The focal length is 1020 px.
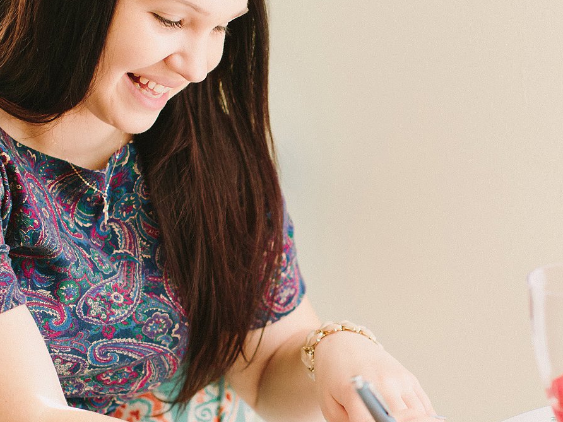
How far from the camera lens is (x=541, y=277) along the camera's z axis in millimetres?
749

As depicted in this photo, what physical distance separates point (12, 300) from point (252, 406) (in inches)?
19.7

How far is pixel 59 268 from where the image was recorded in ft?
3.68

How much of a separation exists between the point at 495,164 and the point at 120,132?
1.80 feet

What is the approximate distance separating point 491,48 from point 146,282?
588mm

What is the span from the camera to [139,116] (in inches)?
44.4

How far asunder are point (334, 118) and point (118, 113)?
0.48 m

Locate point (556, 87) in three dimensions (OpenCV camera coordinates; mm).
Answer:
(383, -171, 1408)

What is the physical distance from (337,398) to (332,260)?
0.55 metres

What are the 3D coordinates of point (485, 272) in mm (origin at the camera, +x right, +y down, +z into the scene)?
(303, 92, 1503)

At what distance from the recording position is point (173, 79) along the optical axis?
1.11m

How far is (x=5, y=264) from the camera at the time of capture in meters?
0.98

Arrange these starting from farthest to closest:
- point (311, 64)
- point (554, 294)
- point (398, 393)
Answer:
point (311, 64) → point (398, 393) → point (554, 294)

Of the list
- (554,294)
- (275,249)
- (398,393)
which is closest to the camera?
(554,294)

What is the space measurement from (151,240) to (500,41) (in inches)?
22.2

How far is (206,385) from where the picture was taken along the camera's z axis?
1.31 metres

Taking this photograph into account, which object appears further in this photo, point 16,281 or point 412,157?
point 412,157

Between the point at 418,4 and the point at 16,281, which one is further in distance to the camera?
the point at 418,4

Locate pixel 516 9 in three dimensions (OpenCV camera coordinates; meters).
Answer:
(0.32, -0.28, 1.40)

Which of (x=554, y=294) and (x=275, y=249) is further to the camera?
(x=275, y=249)

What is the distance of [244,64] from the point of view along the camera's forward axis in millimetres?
1267

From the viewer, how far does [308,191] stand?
159 centimetres

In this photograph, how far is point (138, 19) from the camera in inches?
41.1
